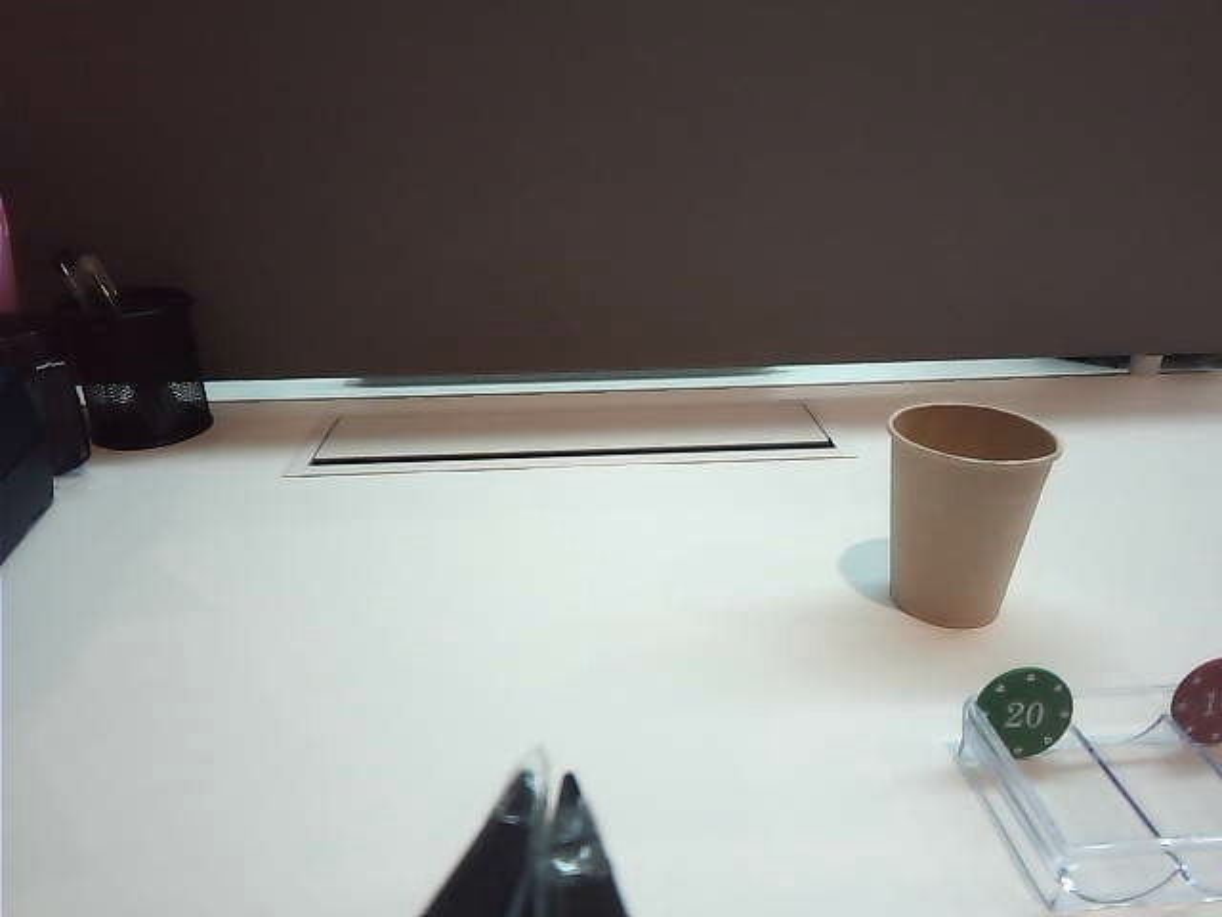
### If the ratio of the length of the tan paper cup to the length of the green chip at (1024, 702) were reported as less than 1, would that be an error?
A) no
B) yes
B)

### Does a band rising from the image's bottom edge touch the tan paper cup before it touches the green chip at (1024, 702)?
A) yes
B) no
B)

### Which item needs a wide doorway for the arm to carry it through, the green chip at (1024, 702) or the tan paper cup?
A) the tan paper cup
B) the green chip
A)

